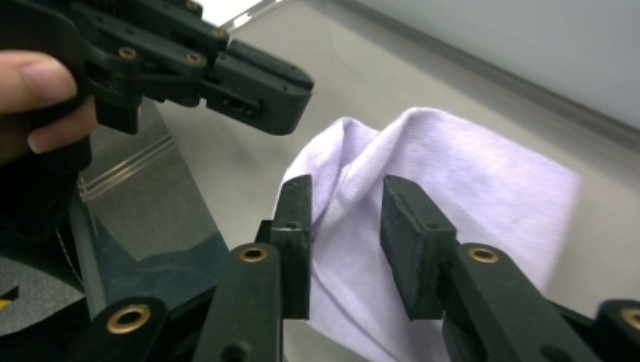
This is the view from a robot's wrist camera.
### Figure out whether the surface at 506,162 or the surface at 592,89 is nearer the camera.
the surface at 506,162

### Figure out whether the surface at 295,100 or the surface at 363,65 is nearer the camera.
the surface at 295,100

### Figure out whether the surface at 121,213 or the surface at 424,138 is nearer the camera.
the surface at 424,138

### What's the z-distance of the surface at 501,61 from the camera in cm? A rough figure will do.
about 17 cm

### Report the point-to-point distance between the surface at 501,61 and the surface at 363,65. I need it in cm. A rough figure will do.
about 8 cm

